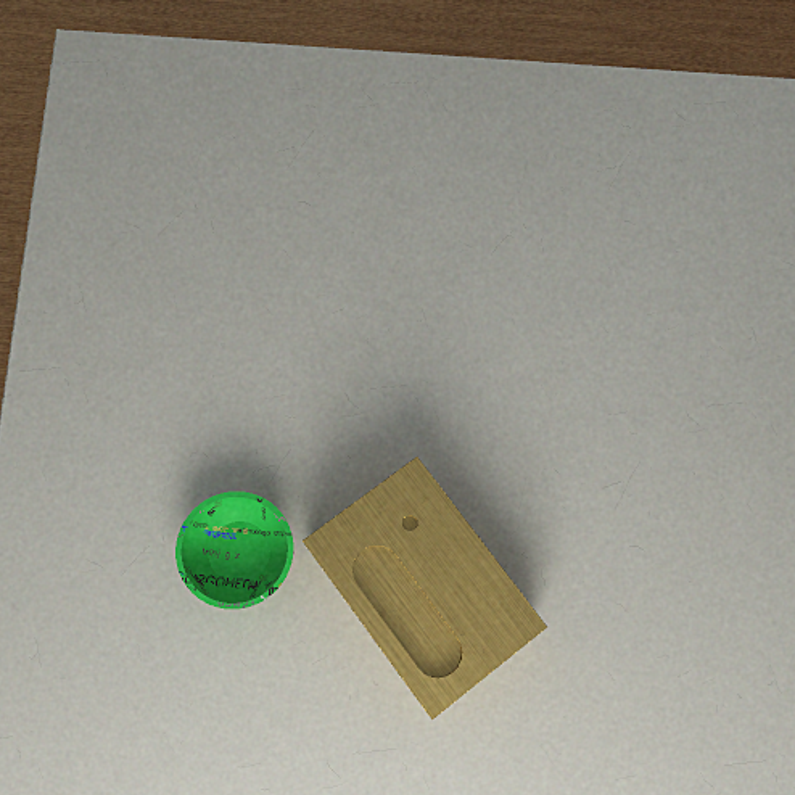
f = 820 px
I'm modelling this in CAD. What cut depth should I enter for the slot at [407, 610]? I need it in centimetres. 0.6
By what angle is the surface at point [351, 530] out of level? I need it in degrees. 0
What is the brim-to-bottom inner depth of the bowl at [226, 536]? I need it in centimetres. 2.5
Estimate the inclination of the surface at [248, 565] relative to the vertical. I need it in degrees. 90
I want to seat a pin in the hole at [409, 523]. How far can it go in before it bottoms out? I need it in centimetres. 0.6
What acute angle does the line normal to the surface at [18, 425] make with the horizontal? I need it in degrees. 90
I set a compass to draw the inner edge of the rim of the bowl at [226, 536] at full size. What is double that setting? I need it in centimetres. 7.8
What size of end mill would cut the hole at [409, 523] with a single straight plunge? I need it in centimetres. 1.1
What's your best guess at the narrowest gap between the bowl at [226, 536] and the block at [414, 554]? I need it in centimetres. 0.8
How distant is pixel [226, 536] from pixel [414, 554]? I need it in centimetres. 14.9
